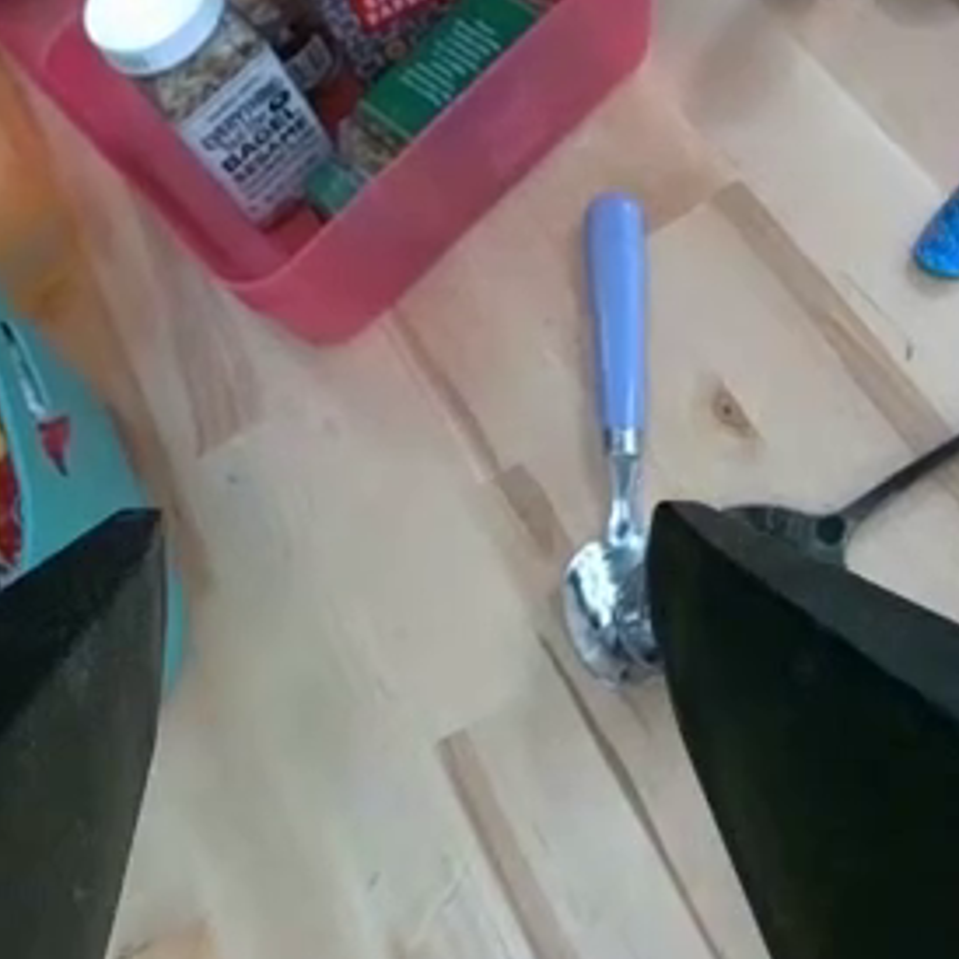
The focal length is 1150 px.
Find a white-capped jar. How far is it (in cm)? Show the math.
Location: (176, 43)
Edges: (167, 117), (258, 35)
Size in pixels = √((258 − 167)² + (117 − 35)²) = 122 px
Real size ≈ 3.9 cm
Depth = focal length × real size ÷ size in pixels = 1150 × 3.9 ÷ 122 = 36.8 cm
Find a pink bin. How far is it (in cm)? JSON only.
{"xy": [316, 274], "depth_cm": 36.0}
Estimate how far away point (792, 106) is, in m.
0.378
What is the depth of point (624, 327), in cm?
36.2
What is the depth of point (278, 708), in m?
0.364
